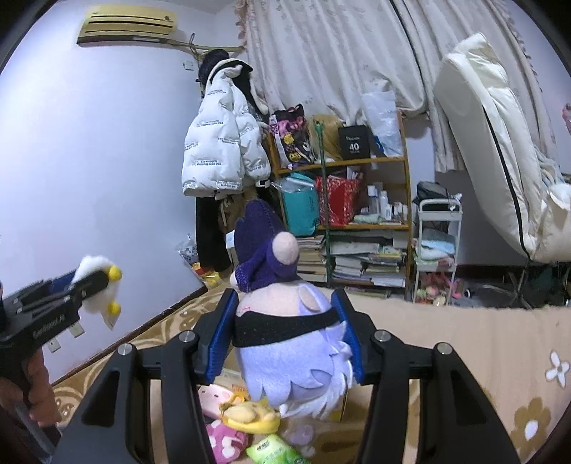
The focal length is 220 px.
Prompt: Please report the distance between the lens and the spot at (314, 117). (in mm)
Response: Roughly 1018 mm.

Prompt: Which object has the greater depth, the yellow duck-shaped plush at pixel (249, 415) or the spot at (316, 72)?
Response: The spot at (316, 72).

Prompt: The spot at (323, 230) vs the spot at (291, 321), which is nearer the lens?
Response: The spot at (291, 321).

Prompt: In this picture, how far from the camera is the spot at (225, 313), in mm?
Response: Roughly 92 mm.

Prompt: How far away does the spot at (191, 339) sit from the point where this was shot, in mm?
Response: Roughly 71 mm.

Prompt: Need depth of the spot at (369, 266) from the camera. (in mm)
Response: Roughly 1107 mm.

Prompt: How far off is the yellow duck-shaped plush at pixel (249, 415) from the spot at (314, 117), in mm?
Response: Roughly 1188 mm.

